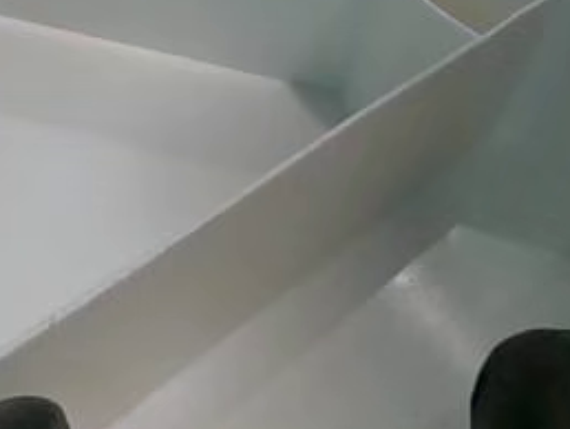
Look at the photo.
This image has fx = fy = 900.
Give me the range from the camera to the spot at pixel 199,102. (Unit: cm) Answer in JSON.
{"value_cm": 20.3}

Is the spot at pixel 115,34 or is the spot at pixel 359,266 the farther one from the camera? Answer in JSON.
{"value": "spot at pixel 115,34"}

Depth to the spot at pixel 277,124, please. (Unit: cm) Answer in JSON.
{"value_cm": 20.2}

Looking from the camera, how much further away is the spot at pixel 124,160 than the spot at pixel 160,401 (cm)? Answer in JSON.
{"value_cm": 4.4}

